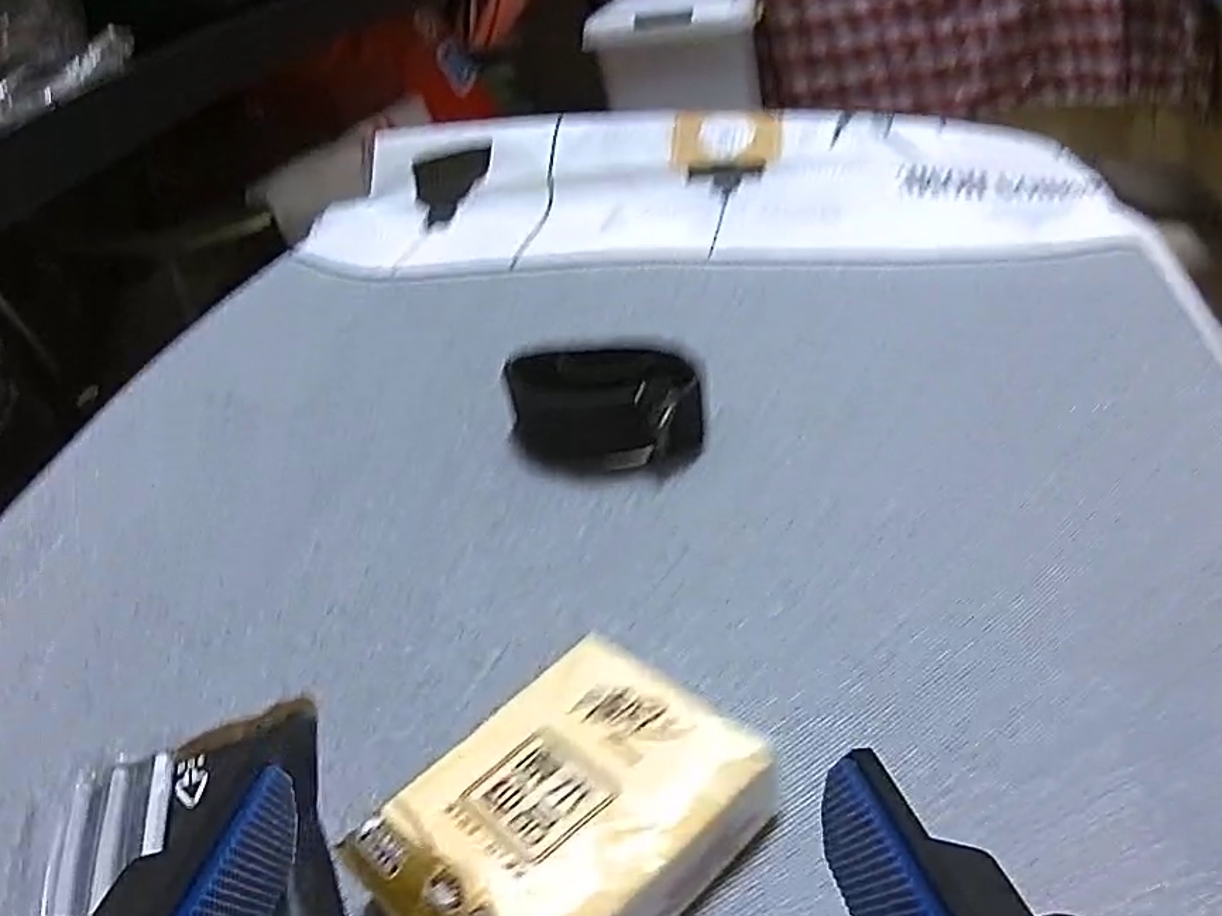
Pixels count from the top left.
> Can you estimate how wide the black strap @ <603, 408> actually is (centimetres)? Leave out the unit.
4.3
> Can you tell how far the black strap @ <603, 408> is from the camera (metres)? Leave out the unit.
0.257
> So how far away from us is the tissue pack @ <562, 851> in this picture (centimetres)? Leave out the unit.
14.9
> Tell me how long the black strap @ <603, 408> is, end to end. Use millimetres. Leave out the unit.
60
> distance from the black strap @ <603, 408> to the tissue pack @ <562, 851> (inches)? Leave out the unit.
5.7
